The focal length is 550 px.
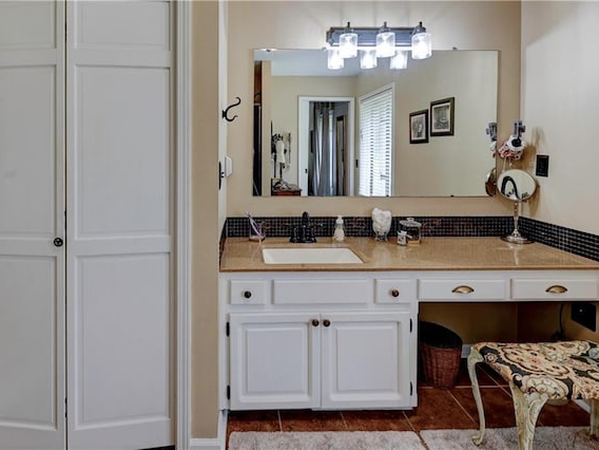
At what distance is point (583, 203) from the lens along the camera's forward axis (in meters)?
2.67

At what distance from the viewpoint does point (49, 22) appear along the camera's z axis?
81.3 inches

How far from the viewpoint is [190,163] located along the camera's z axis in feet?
7.08

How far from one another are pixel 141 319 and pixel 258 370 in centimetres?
60

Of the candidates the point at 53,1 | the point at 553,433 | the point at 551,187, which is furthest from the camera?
the point at 551,187

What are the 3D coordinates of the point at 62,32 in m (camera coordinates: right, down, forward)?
(-0.88, -0.72, 2.05)

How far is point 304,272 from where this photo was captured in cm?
245

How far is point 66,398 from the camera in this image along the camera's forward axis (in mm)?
2180

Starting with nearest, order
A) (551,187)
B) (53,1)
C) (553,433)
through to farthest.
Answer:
(53,1) < (553,433) < (551,187)

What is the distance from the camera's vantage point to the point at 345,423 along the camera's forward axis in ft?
8.38

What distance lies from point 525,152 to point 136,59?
2250 millimetres

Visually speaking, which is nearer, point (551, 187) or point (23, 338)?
point (23, 338)

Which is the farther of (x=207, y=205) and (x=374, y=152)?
(x=374, y=152)

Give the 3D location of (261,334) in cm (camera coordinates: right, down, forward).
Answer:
(-17, 49, 246)

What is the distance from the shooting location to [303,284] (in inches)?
96.7

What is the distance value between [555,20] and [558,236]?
1.13 metres

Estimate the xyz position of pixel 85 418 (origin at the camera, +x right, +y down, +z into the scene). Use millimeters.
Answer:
(-853, 773, 2201)

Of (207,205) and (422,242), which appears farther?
(422,242)

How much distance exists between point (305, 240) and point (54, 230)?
1.40 m

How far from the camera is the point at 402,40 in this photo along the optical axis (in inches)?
126

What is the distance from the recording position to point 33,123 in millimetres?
2088

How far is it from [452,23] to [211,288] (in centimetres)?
216

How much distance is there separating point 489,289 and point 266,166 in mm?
1427
